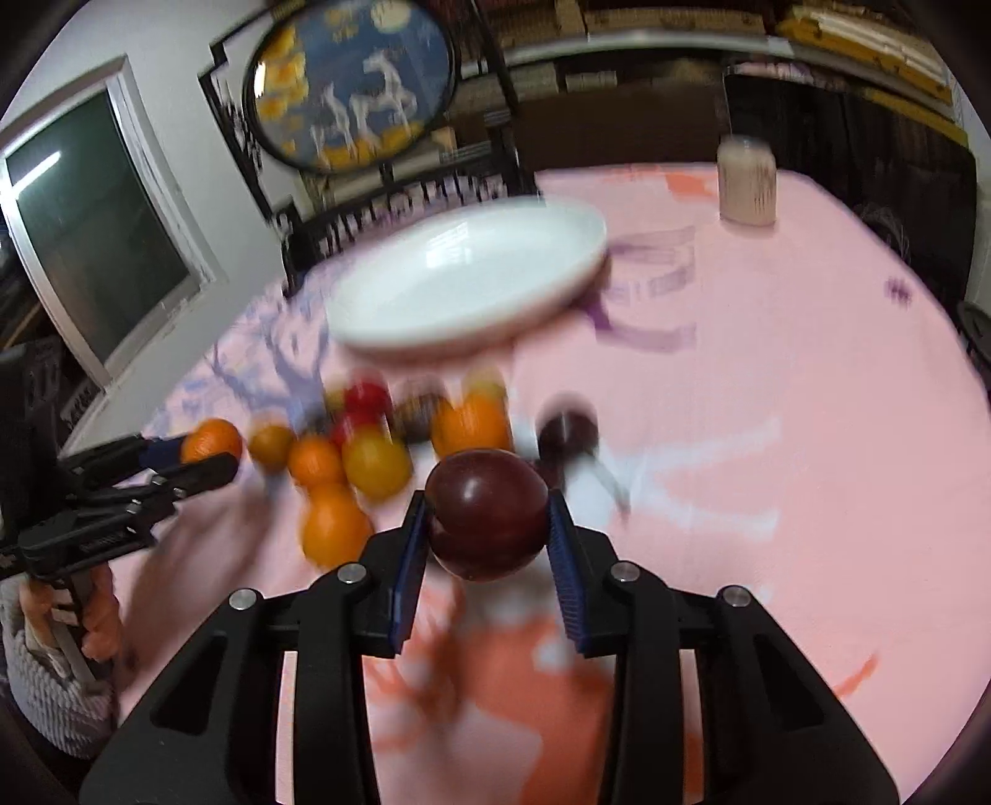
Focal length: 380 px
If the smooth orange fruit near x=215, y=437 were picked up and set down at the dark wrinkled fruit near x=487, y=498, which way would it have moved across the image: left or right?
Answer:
Right.
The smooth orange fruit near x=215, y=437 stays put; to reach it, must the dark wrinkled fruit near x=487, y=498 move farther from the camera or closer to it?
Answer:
Farther.
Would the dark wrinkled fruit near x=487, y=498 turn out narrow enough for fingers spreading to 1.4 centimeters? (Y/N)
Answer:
N.
